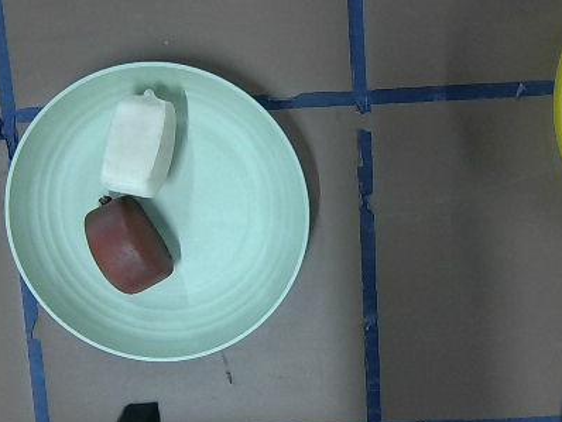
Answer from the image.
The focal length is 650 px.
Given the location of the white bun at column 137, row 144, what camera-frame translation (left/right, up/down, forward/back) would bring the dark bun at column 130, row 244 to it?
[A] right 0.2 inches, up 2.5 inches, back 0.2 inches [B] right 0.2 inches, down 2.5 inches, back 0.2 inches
A
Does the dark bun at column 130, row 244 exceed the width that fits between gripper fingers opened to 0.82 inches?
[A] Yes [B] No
A
